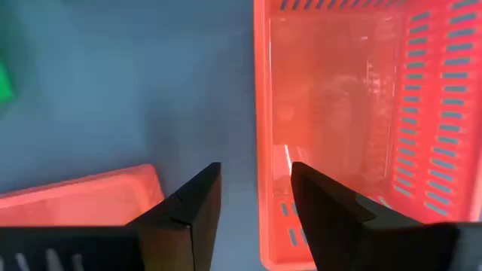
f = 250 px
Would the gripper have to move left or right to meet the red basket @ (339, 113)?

Hmm, right.

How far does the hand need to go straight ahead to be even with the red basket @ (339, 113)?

It's 0.057 metres.

